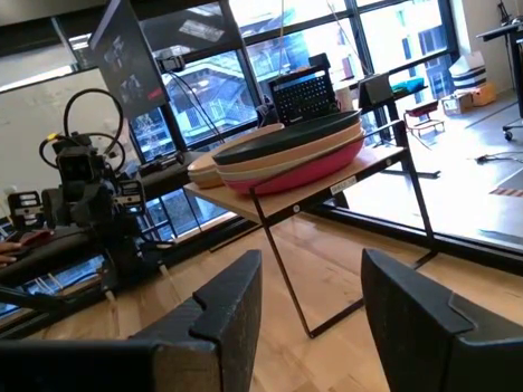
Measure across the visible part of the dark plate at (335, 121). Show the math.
True span ≈ 17.5 cm
Edge pixels: (216, 162), (359, 114)
Span in the image = sqrt((359 - 216)^2 + (162 - 114)^2) = 151 px
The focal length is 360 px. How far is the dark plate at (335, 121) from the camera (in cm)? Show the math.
Depth = focal length * true span / span in the image = 360 * 17.5 / 151 = 41.7 cm
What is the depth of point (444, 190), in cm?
228.7
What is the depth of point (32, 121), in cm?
186.4
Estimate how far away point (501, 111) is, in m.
3.321
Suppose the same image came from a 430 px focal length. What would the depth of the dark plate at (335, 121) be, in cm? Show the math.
Depth = focal length * true span / span in the image = 430 * 17.5 / 151 = 49.8 cm
